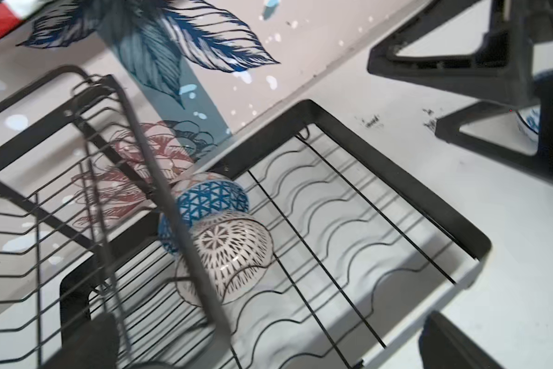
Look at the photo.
**Question:** What is the distance that the fingertips are from the blue-white floral bowl seen at column 216, row 195? Roughly is fine.
**Answer:** Straight-line range from the fingertips to the blue-white floral bowl seen at column 216, row 195: 28 centimetres.

**Question:** You're trying to reach the dish rack seen at column 380, row 220. Move left or right?
**Answer:** To line up with the dish rack seen at column 380, row 220, the gripper must shift right.

**Question:** What's the fingertip-to-target distance if the target is the black-white radial bowl seen at column 231, row 239? Roughly is fine.
**Answer:** From the end effector fingertips to the black-white radial bowl seen at column 231, row 239 it is 31 centimetres.

**Question:** what's the forward distance to the dish rack seen at column 380, row 220 from the fingertips along the approach axis
Roughly is fine.
**Answer:** The fingertips would come level with the dish rack seen at column 380, row 220 after a forward move of 23 centimetres.

